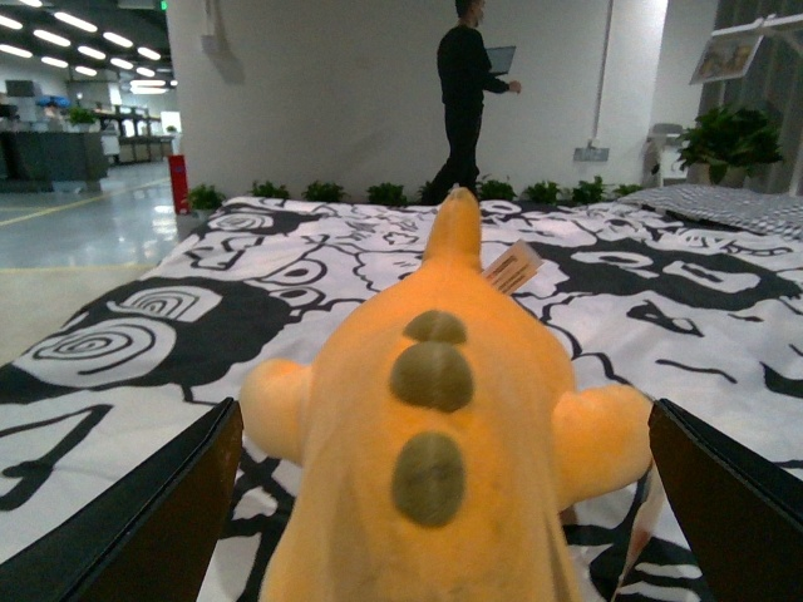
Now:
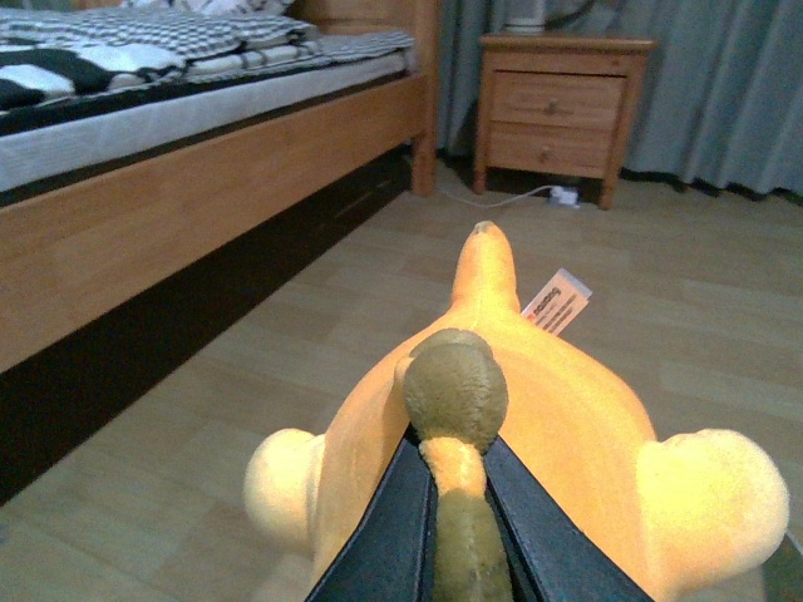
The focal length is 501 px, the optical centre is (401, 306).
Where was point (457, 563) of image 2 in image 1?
moved
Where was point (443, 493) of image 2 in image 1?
moved
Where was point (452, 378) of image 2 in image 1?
moved
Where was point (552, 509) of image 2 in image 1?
on the gripper
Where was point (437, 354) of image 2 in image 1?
moved
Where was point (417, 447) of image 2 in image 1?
on the gripper
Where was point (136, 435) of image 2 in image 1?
out of view
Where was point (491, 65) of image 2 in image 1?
hidden
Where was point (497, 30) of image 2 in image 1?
hidden
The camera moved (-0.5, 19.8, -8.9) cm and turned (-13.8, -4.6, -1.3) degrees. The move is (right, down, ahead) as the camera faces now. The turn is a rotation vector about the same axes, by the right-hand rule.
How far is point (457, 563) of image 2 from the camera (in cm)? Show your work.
Same point in image 1: it moved, so can't triangulate
Estimated depth ≈ 6.8 cm
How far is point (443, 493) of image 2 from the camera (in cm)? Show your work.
Same point in image 1: it moved, so can't triangulate
Estimated depth ≈ 7.6 cm
